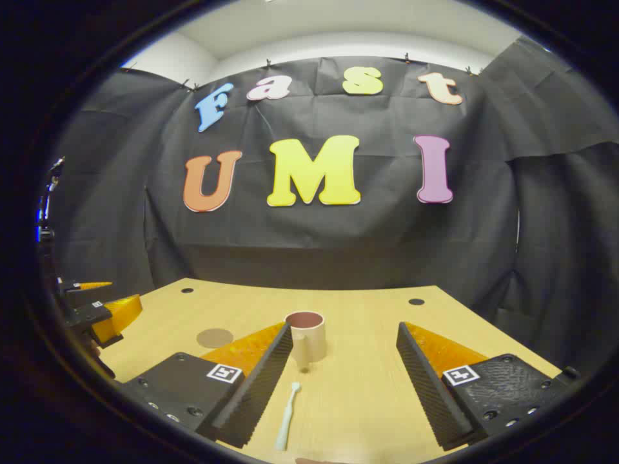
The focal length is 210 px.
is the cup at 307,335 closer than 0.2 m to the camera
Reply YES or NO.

NO.

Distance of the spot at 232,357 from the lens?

0.086 m.

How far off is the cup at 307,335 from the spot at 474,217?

0.738 m.

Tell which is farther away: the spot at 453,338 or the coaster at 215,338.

The coaster at 215,338.

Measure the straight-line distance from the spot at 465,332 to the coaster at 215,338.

0.601 m.

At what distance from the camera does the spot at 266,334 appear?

0.118 m.

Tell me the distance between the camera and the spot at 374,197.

0.702 m.

